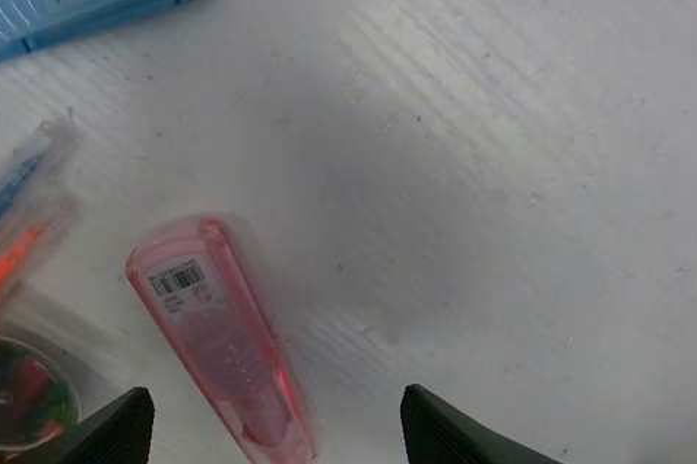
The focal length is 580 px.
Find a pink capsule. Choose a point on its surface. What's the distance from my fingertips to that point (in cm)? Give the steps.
Where the fingertips would meet: pixel (276, 380), depth ≈ 14.9 cm
Pink capsule: pixel (222, 346), depth ≈ 14.9 cm
Ahead = object depth - fingertip depth = 14.9 - 14.9 = 0.0 cm
Right of the fingertips ≈ -1.4 cm
Down from the fingertips ≈ -0.9 cm
Distance = sqrt(ahead^2 + right^2 + down^2) = sqrt(0.0^2 + (-1.4)^2 + (-0.9)^2) = 1.7 cm
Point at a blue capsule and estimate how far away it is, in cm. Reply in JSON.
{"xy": [8, 3], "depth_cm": 11.2}
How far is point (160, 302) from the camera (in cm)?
14.4
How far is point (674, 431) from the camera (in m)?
0.177
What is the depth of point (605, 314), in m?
0.157
